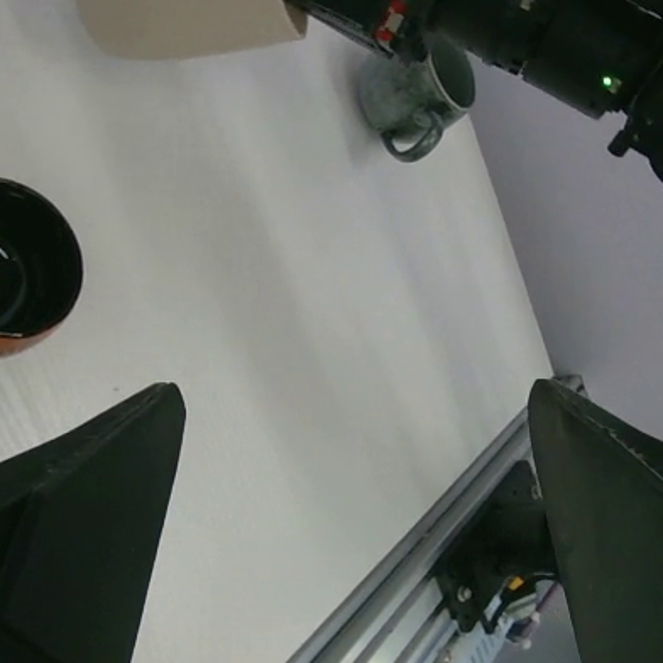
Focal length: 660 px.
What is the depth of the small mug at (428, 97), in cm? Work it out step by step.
Physical span ≈ 10.6 cm
Opposite edges: (366, 118), (474, 82)
Span in pixels = √((474 − 366)² + (118 − 82)²) = 114 px
Depth = focal length × physical span ÷ span in pixels = 660 × 10.6 ÷ 114 = 61.4 cm
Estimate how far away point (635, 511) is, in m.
0.091
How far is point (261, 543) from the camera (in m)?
0.434
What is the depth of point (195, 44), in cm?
34.4
